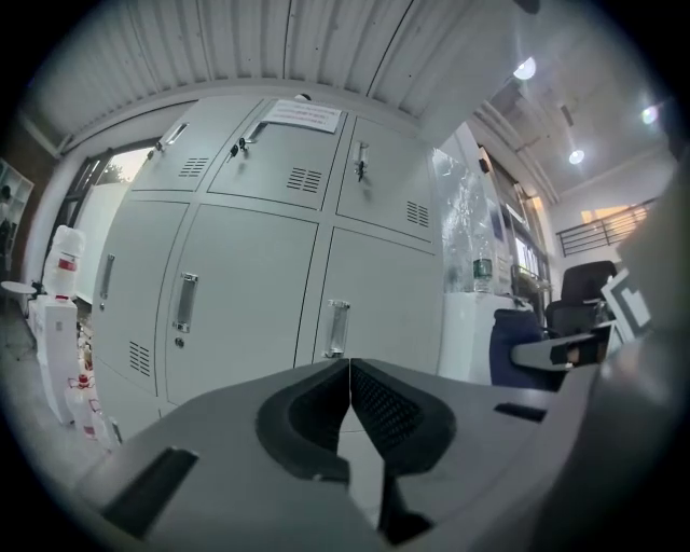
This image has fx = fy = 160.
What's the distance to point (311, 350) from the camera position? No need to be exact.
0.27 m
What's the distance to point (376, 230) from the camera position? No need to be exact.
0.35 m
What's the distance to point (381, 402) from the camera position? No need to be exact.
0.07 m
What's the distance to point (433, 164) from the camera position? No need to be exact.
0.46 m
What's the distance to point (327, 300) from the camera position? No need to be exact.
0.30 m
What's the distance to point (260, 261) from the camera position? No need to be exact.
0.28 m
